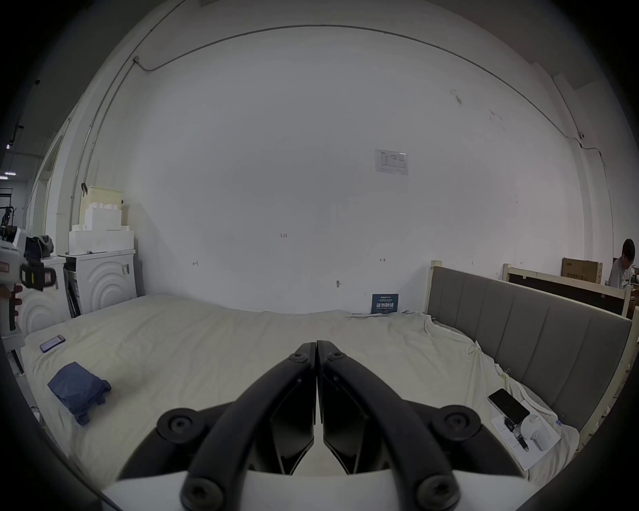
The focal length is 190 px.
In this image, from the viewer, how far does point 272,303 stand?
3.877 feet

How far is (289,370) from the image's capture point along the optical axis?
0.073m

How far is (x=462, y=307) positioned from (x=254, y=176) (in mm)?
1377

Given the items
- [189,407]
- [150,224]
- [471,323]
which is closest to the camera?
[189,407]

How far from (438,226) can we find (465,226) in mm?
251

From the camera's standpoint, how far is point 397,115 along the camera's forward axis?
3.572ft

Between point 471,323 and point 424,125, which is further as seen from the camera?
point 424,125

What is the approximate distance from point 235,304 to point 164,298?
1.811ft

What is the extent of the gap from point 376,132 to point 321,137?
0.375 metres

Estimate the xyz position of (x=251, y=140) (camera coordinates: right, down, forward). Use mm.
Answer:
(-460, -777, 1120)

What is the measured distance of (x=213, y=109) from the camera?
1098 mm

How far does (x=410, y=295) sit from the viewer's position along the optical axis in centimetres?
117.0

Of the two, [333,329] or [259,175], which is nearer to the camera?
[333,329]

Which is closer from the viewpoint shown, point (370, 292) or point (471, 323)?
point (471, 323)

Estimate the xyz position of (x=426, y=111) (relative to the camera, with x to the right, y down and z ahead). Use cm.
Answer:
(81.6, -111.3, 107.4)

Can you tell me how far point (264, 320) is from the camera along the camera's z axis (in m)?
0.975

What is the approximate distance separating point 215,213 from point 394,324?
1.284 metres

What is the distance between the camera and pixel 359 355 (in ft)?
2.148

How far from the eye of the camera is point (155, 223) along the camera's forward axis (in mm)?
1171

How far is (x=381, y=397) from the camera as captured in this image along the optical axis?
0.176ft

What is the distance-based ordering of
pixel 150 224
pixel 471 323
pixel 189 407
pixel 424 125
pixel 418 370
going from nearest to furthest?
1. pixel 189 407
2. pixel 418 370
3. pixel 471 323
4. pixel 424 125
5. pixel 150 224

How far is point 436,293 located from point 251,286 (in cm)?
112.7

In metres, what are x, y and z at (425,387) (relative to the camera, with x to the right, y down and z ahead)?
(0.316, 0.391, 0.436)
